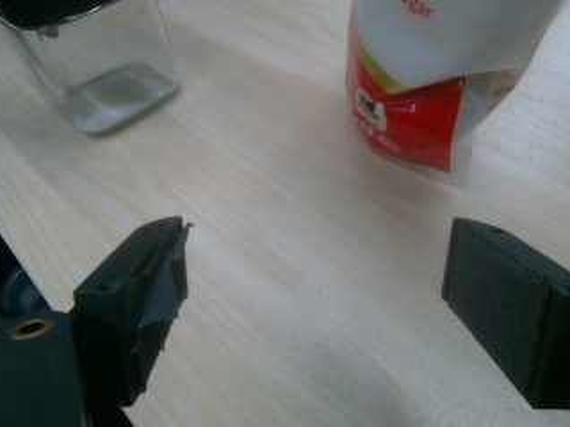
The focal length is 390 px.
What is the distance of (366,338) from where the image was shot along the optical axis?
14.6 centimetres

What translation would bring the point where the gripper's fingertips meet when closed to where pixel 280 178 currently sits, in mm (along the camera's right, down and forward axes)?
(-9, -24, 88)

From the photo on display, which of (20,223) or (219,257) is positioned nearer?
(219,257)

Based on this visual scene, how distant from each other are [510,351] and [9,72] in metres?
0.361

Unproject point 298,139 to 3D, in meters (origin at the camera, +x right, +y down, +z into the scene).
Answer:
(0.007, -0.041, 0.218)

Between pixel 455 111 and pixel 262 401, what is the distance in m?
0.129

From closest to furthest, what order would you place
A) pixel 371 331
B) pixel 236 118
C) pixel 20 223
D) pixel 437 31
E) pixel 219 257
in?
pixel 437 31
pixel 371 331
pixel 219 257
pixel 20 223
pixel 236 118

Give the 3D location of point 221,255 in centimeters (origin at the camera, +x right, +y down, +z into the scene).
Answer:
(-2.8, 1.9, 17.4)

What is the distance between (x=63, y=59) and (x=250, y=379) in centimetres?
17.4

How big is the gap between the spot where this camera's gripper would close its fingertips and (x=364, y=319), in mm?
57

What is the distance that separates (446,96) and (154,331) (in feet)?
0.429

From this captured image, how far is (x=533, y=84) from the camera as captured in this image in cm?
23.6

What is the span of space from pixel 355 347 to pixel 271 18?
0.888 ft

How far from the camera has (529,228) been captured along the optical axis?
172 mm

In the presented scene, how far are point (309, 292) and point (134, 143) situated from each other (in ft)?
0.457

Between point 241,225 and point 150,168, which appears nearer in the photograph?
point 241,225

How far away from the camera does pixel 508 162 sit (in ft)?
0.646

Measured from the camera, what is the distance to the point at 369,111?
0.173m

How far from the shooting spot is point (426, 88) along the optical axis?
14.8cm

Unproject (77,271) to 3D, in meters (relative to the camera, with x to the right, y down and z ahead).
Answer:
(-0.094, 0.026, 0.173)

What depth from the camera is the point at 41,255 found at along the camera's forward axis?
18.0 centimetres

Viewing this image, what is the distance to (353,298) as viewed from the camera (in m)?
0.157

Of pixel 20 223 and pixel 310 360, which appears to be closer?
pixel 310 360

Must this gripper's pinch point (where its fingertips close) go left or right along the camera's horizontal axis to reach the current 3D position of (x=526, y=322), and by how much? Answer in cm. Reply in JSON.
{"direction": "right", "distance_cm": 3.8}

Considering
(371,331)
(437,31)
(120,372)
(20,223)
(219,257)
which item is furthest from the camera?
(20,223)

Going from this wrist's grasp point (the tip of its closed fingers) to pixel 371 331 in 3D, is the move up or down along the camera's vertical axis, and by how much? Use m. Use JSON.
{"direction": "down", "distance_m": 0.039}

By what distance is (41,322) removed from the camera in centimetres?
6.3
